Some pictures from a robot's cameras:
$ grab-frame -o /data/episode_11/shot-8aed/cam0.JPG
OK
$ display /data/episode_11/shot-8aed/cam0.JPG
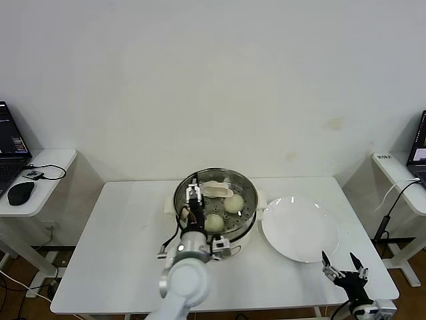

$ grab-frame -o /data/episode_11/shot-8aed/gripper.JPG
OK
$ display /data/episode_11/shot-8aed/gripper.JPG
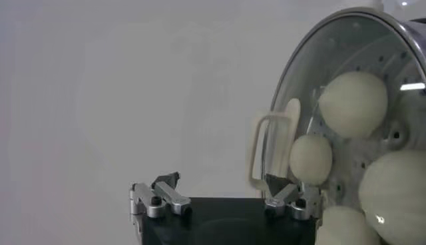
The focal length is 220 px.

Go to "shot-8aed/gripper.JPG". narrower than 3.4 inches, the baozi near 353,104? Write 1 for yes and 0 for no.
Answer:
1
